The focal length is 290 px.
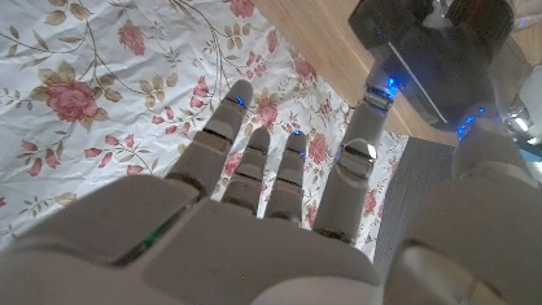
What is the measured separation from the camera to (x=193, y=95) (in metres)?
0.548

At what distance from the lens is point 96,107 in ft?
1.538

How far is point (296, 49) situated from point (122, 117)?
391 mm

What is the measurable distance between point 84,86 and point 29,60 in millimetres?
61

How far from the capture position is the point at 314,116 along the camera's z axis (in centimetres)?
73.4

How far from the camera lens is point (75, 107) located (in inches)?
17.98

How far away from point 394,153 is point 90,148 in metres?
0.864

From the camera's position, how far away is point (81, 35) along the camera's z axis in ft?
1.472

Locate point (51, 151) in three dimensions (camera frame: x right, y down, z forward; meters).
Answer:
(-0.296, -0.002, 0.449)

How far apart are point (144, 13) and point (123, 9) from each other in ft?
0.091

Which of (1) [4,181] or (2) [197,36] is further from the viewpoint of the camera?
(2) [197,36]

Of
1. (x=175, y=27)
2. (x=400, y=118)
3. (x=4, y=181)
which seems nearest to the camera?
(x=4, y=181)

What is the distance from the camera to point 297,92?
694 millimetres

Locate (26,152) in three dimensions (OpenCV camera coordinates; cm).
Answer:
(-31.8, 0.0, 43.7)

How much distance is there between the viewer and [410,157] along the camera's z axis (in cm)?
100.0

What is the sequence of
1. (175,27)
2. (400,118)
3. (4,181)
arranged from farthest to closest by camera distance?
(400,118)
(175,27)
(4,181)

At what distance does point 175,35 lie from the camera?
1.689 ft

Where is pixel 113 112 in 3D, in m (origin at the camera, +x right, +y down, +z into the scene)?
(-0.233, -0.057, 0.481)

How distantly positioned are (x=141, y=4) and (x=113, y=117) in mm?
167

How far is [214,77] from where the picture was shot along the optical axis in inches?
22.23

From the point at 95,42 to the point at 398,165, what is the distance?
92.0 centimetres

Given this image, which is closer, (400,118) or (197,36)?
(197,36)

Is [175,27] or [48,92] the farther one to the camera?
[175,27]
